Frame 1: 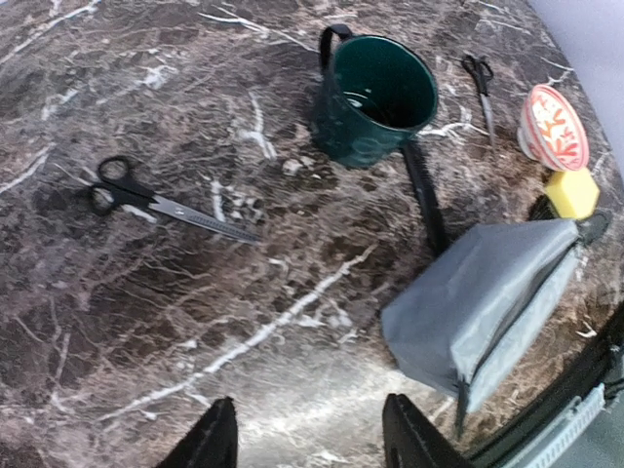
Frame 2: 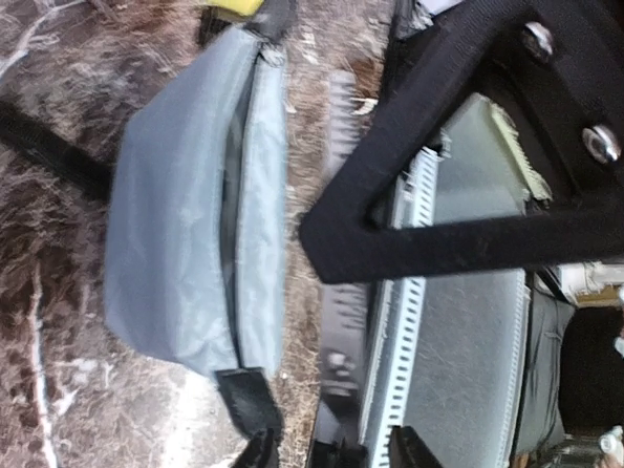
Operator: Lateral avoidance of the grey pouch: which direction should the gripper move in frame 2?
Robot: Right
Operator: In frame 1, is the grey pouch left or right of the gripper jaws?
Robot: Right
